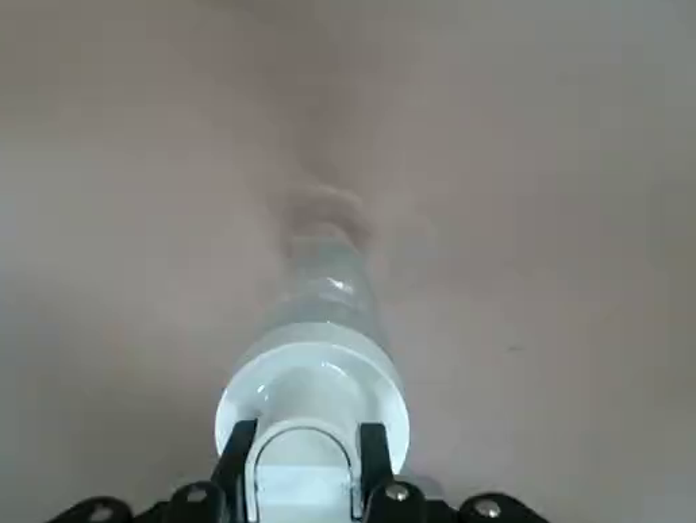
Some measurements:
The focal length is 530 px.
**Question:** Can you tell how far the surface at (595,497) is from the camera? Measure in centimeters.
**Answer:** Roughly 44.9 cm from the viewpoint.

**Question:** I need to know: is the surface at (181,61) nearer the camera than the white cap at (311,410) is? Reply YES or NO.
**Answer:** NO

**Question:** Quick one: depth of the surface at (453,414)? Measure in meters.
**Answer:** Its depth is about 0.426 m.

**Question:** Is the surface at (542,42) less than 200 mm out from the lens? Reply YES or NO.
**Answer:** NO

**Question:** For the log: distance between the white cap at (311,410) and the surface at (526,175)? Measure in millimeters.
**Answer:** It's about 301 mm.

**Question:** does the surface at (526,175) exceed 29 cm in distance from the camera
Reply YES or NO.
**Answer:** YES

